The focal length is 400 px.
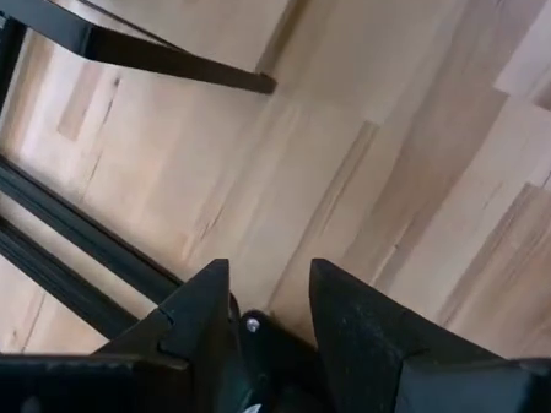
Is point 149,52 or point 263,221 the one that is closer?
point 149,52

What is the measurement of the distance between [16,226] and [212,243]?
20.3cm

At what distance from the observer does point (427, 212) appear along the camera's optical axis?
26.2 cm

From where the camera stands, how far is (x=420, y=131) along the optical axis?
259mm

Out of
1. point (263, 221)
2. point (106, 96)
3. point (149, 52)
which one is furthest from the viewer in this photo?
point (106, 96)

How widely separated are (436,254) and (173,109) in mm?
214

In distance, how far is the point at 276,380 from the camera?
27.2 centimetres

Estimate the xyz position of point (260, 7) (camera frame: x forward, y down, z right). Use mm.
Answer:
(236, -118, -9)

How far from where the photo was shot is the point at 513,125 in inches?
9.65

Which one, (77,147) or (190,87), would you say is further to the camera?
(77,147)

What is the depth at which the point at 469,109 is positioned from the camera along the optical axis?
0.822ft

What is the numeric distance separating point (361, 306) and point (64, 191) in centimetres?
33.7

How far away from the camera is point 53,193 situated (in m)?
0.341

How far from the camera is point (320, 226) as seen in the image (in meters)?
0.281

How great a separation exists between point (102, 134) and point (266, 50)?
16.8 centimetres

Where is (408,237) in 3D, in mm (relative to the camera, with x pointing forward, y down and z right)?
(266, 20, 85)

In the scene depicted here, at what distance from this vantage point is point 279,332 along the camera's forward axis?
0.274 m

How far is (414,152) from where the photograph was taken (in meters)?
0.261

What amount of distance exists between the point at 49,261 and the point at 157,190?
0.414 ft

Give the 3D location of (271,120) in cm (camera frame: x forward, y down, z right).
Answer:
(28.4, -6.1, -0.3)

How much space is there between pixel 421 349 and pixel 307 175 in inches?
8.76

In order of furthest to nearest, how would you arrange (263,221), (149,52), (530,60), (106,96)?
(106,96)
(263,221)
(530,60)
(149,52)

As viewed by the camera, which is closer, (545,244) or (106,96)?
(545,244)
